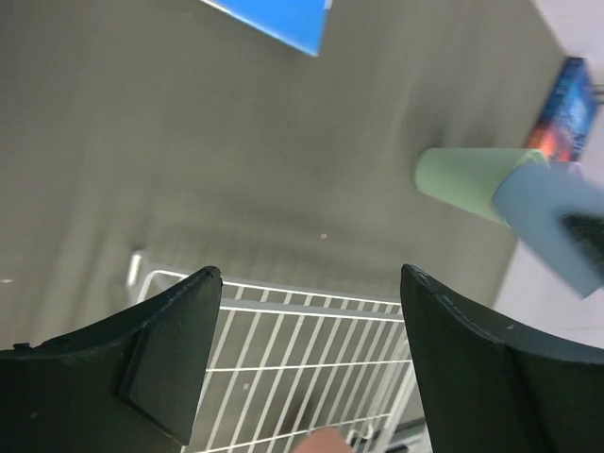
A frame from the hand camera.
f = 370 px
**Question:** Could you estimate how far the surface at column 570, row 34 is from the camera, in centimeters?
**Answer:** The surface at column 570, row 34 lies at roughly 58.3 cm from the camera.

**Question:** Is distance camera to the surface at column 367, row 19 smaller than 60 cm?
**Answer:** Yes

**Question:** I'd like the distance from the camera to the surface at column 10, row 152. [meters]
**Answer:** The surface at column 10, row 152 sits 0.230 m from the camera.

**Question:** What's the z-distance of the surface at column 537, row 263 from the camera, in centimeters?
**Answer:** In camera coordinates, the surface at column 537, row 263 has a depth of 73.1 cm.

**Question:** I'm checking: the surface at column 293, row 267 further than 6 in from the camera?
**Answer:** Yes

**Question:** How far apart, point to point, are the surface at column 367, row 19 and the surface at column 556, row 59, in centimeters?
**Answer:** A straight line from the surface at column 367, row 19 to the surface at column 556, row 59 would be 45.0 cm long.

